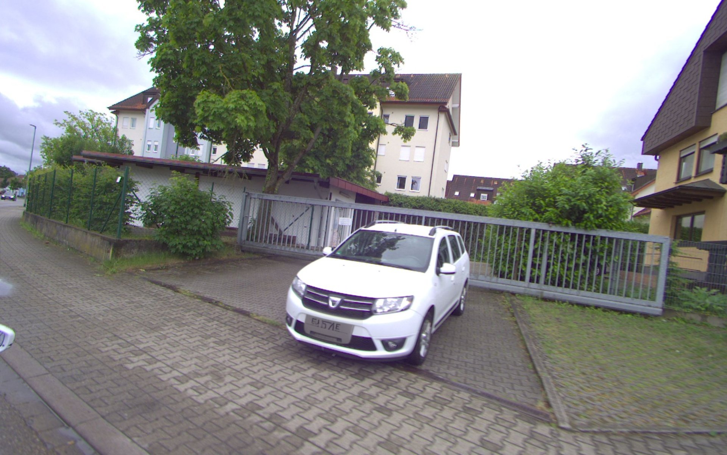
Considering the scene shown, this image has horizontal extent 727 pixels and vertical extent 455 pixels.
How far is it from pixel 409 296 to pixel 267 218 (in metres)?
7.62

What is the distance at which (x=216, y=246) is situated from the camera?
9.07 meters

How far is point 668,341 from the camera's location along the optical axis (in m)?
6.20

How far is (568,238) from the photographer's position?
843 cm

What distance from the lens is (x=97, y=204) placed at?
1059 centimetres

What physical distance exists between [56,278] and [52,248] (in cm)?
503

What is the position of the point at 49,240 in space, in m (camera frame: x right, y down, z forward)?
(-9.86, 0.09, 11.67)

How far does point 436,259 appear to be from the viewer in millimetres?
4854

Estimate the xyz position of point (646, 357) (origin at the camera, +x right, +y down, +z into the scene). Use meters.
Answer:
(3.95, 1.61, 5.25)

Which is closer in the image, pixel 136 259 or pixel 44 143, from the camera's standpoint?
pixel 136 259

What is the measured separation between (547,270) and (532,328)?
310 centimetres

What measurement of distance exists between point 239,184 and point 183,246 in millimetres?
8528

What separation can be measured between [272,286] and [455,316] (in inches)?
149

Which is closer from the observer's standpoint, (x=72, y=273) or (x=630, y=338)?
(x=630, y=338)

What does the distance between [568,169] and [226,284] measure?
8436 millimetres

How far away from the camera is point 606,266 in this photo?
8.45 meters

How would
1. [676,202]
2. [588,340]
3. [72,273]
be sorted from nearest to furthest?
[588,340] < [72,273] < [676,202]

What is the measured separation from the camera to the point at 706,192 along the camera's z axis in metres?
12.7

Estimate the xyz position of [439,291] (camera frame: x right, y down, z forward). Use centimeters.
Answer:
(93, 65, 468)

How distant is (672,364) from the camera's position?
16.8 ft

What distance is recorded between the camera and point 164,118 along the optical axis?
10.7 m

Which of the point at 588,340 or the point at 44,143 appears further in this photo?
the point at 44,143

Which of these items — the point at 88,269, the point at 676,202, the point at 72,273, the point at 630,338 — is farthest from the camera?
the point at 676,202
